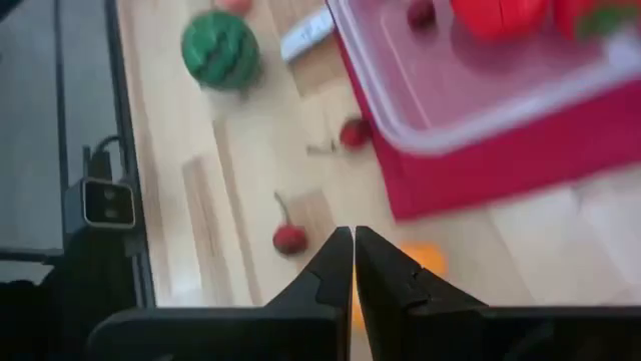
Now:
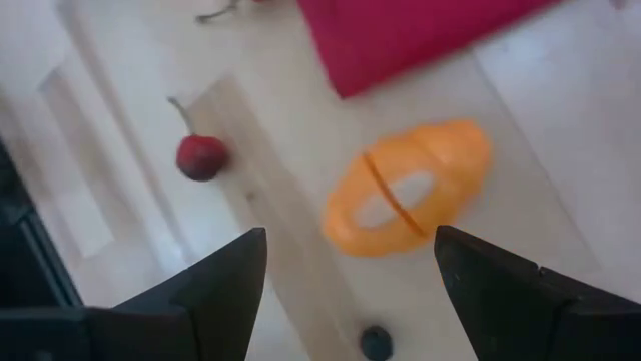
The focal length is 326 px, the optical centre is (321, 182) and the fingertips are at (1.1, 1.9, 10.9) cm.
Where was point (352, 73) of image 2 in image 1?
[408, 207]
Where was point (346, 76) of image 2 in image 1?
[403, 208]
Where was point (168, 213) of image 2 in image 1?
[250, 273]
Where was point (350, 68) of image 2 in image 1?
[409, 204]
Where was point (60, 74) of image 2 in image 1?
[201, 164]
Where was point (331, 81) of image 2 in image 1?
[392, 209]
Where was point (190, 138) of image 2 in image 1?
[287, 226]
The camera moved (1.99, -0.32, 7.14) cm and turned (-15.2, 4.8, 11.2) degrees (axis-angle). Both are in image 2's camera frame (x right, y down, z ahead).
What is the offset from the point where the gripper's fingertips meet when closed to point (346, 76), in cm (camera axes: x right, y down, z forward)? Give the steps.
Same point in image 1: (403, 208)
Lens distortion: small
Corrected for the turn = (403, 208) rotated by (15.2, -4.8, -11.2) degrees = (371, 108)
Shift in y = 108 - 76 = 32 px
Pixels from centre = 108 - 182 = -74 px
Depth = (focal length × move down - pixels from centre × move ahead) / shift = (326 × (-0.32) - (-74) × 7.14) / 32 = (-104.32 - (-528.36)) / 32 = 424.04 / 32 = 13.3 cm
Right of the camera = (x - centre x) × depth / focal length = (346 - 321) × 13.3 / 326 = 1.0 cm
Down from the camera = (y - centre y) × depth / focal length = (76 - 182) × 13.3 / 326 = -4.3 cm
Offset = (right, down, depth) - fingertips = (1.0, -4.3, 13.3) - (1.1, 1.9, 10.9) = (-0.1, -6.2, 2.4) cm
Is that point where the fingertips would close? no
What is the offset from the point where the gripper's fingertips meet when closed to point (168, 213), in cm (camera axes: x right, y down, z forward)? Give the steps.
Same point in image 1: (250, 273)
Lens distortion: small
Corrected for the turn = (250, 273) rotated by (15.2, -4.8, -11.2) degrees = (235, 200)
Shift in x = 235 - 168 = 67 px
Pixels from centre = 235 - 321 = -86 px
Depth = (focal length × move right - pixels from centre × move ahead) / shift = (326 × 1.99 - (-86) × 7.14) / 67 = (648.74 - (-614.04)) / 67 = 1262.78 / 67 = 18.8 cm
Right of the camera = (x - centre x) × depth / focal length = (168 - 321) × 18.8 / 326 = -8.8 cm
Down from the camera = (y - centre y) × depth / focal length = (213 - 182) × 18.8 / 326 = 1.8 cm
Offset = (right, down, depth) - fingertips = (-8.8, 1.8, 18.8) - (1.1, 1.9, 10.9) = (-9.9, -0.1, 7.9) cm
Is that point where the fingertips would close? no
